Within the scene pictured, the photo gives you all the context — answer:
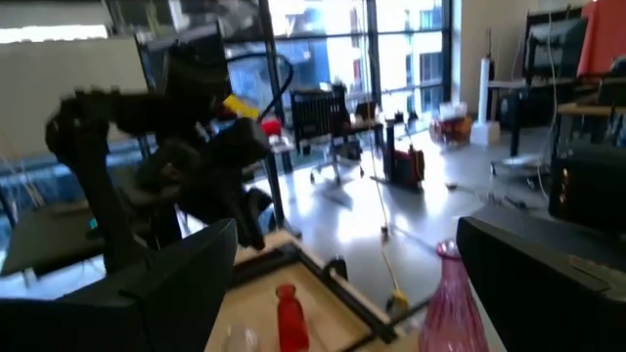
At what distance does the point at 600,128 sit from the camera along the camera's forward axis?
8.066 feet

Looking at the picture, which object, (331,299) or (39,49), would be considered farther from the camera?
(39,49)

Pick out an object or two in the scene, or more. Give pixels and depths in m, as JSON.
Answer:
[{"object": "shelf", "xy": [341, 284], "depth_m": 0.697}]

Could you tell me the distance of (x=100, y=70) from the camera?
277.9 cm

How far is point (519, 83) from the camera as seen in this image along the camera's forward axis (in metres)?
2.923

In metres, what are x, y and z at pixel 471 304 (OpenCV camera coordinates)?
(0.145, 0.123, 0.299)

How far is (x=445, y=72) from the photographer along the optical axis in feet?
16.872

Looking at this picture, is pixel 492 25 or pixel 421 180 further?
pixel 492 25

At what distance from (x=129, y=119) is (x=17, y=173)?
3299mm

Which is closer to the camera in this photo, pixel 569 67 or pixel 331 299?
pixel 331 299

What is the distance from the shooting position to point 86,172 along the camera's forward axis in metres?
0.545

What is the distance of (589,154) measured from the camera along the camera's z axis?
233.6 cm

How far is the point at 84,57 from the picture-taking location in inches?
106.60

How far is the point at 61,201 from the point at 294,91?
156.8 centimetres

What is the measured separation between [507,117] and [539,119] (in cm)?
144.1

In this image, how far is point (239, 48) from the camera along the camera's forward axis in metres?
3.652

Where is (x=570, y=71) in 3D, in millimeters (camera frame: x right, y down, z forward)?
(2203, -904, 2751)

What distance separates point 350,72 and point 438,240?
2820 mm
